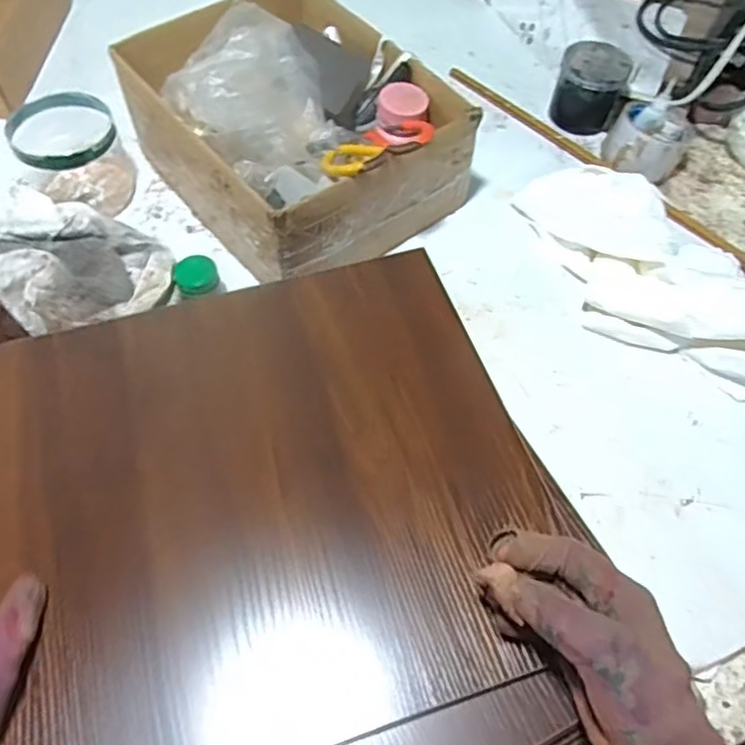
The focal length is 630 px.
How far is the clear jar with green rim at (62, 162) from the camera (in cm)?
67.4
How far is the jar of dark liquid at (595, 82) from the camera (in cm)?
77.8
